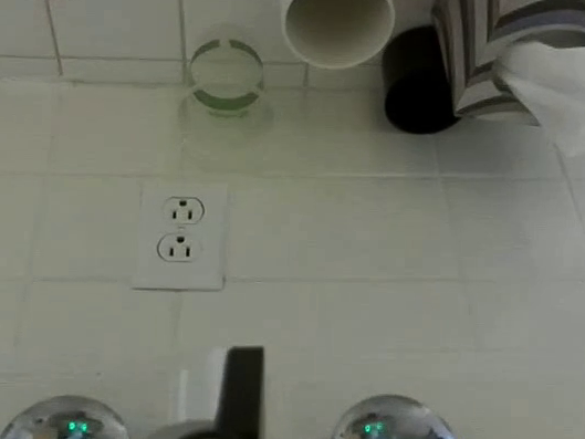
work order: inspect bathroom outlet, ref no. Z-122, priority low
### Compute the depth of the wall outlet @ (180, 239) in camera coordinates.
about 25.2 inches

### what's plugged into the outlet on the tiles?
nothing, both sockets are empty

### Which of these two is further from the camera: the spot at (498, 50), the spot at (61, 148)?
the spot at (61, 148)

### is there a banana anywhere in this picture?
no, there's no banana in view.

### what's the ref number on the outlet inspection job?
Z-122

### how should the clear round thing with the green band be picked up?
gently, it may be breakable

